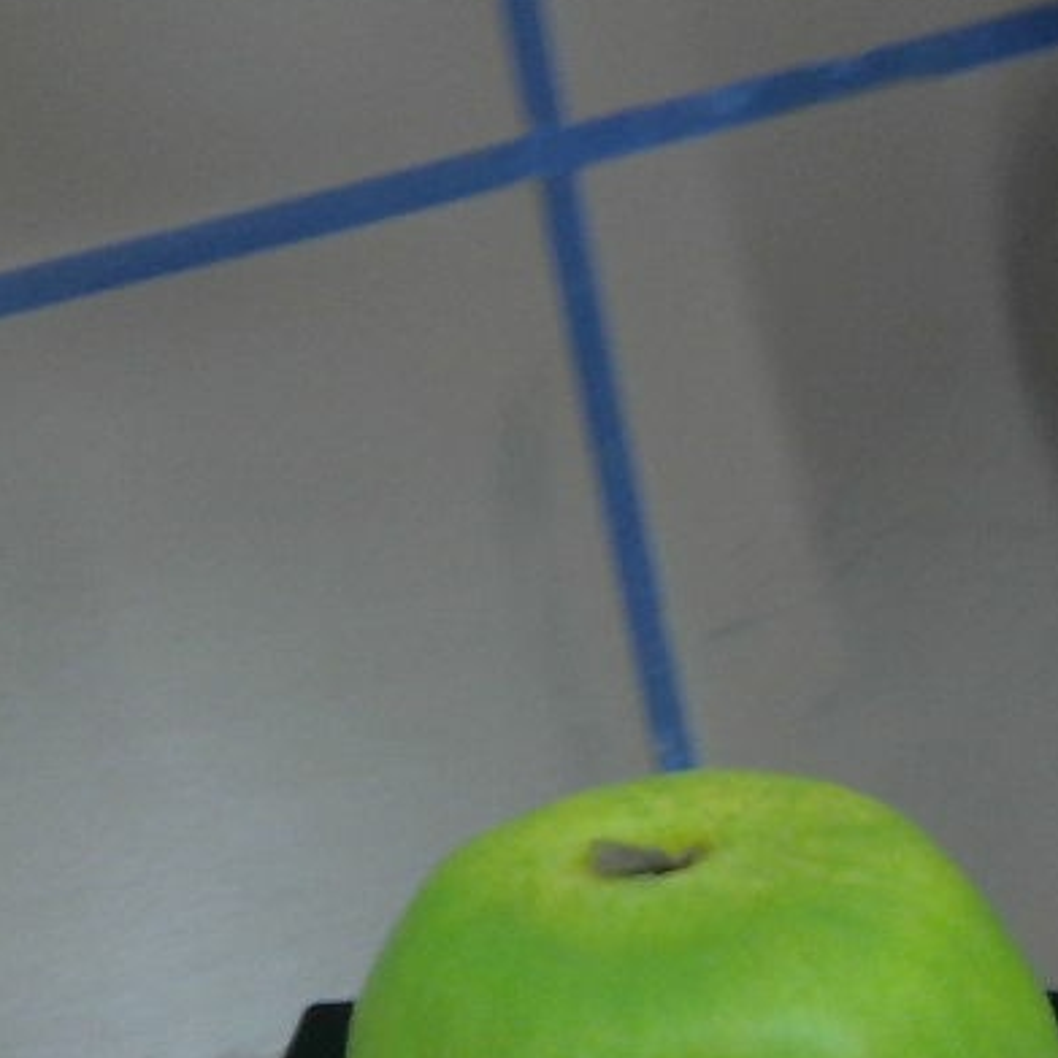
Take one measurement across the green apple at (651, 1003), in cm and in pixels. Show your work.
Actual size ≈ 8.2 cm
Edge pixels: (358, 1003), (1048, 1003)
Size in pixels = 1048 − 358 = 690 px
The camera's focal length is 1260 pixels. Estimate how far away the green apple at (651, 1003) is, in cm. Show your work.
Distance from the camera = focal length × actual size / size in pixels = 1260 × 8.2 / 690 = 15.0 cm
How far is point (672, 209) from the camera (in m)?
0.292
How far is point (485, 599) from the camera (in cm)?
30.4
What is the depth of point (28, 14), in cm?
28.6
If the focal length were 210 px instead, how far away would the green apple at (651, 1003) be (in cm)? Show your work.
Distance from the camera = focal length × actual size / size in pixels = 210 × 8.2 / 690 = 2.5 cm
